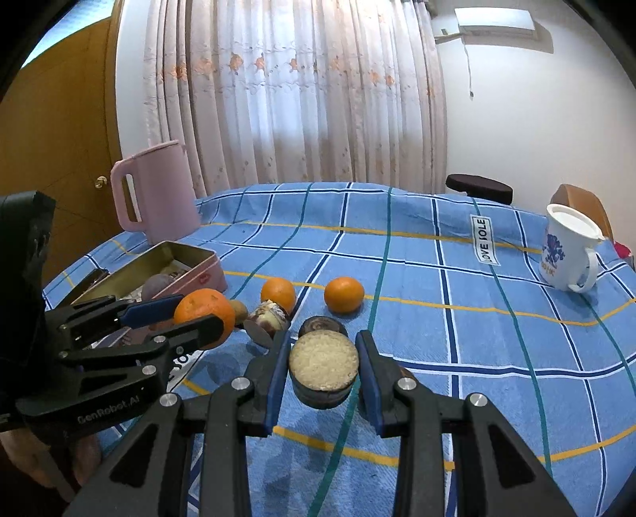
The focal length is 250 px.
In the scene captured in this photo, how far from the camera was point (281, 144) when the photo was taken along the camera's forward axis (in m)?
1.18

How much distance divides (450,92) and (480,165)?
0.81 m

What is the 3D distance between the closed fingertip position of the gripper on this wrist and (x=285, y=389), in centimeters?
6.7

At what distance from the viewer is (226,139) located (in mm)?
976

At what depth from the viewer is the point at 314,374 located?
0.10m

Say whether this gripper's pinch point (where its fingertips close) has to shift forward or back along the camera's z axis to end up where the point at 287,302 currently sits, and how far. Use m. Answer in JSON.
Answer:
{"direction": "forward", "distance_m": 0.099}

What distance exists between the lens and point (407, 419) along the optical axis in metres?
0.06

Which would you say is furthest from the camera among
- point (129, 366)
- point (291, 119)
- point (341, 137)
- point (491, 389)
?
point (341, 137)

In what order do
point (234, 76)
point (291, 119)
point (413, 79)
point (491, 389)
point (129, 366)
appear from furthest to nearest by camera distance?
point (413, 79), point (291, 119), point (234, 76), point (491, 389), point (129, 366)

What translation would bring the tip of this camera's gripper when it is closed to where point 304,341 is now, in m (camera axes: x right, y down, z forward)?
(-0.009, -0.004, -0.016)

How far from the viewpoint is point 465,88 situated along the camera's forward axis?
1521 mm

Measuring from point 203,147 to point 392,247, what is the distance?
40.22 inches

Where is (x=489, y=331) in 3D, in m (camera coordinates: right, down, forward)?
(0.158, 0.054, 0.184)

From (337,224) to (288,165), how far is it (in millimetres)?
1011

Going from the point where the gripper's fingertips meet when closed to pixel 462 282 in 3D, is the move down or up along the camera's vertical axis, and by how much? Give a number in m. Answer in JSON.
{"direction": "up", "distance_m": 0.027}

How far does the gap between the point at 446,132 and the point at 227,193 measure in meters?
2.32

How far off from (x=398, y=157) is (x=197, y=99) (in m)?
1.48

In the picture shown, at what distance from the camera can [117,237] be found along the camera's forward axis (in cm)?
44.7

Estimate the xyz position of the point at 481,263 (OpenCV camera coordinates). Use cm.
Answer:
(22.4, -1.5, 28.7)

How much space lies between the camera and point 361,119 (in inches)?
51.96

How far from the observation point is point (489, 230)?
0.31 m

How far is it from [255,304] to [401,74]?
82.78 inches

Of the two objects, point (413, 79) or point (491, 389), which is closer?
point (491, 389)

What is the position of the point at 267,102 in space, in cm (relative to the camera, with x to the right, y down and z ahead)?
(-26.8, -87.3, 99.7)

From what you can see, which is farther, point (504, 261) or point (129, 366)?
point (504, 261)

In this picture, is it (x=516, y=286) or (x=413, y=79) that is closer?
(x=516, y=286)

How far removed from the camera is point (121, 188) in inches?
13.93
